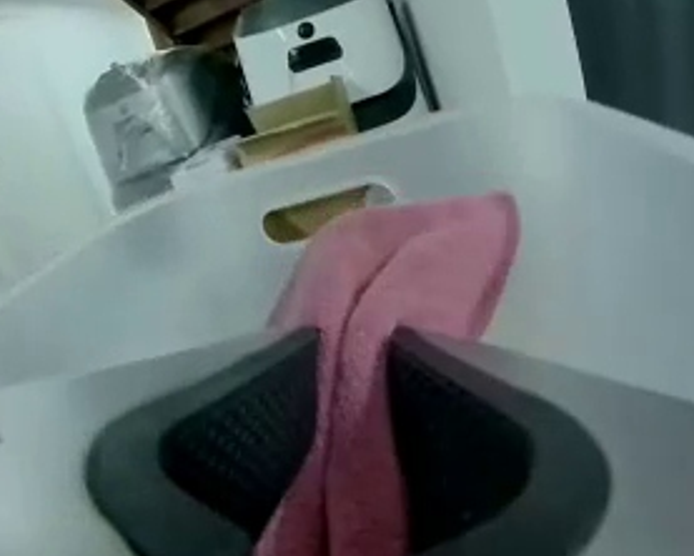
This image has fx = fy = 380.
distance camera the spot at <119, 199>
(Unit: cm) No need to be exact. 140 cm
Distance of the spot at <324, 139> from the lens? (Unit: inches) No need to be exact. 35 in
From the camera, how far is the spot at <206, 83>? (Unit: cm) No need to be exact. 129 cm
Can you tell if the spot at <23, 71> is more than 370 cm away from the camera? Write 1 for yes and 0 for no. 0
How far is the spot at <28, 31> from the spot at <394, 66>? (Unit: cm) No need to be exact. 311 cm
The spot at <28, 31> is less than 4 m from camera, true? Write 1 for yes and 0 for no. 1
